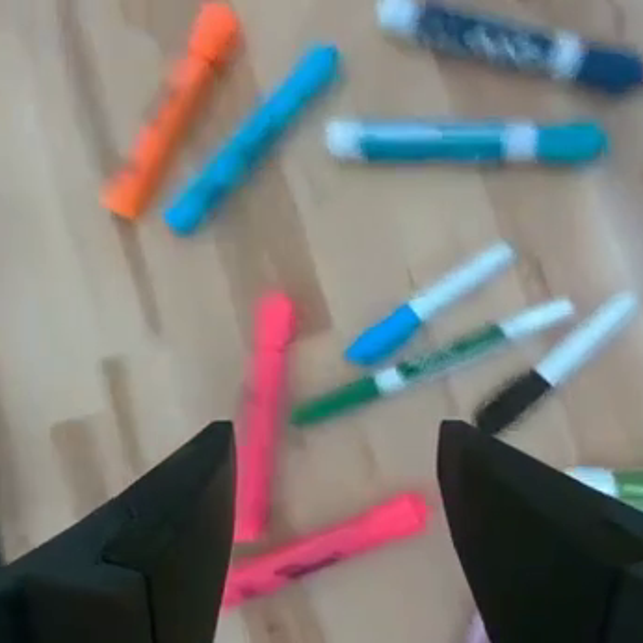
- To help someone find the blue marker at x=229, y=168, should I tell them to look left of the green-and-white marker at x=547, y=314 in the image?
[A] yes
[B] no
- [A] yes
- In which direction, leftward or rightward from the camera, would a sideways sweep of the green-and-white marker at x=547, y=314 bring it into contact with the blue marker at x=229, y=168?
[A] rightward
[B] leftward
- [B] leftward
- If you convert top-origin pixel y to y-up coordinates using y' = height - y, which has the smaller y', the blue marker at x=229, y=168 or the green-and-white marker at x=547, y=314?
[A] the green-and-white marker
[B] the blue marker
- [A] the green-and-white marker
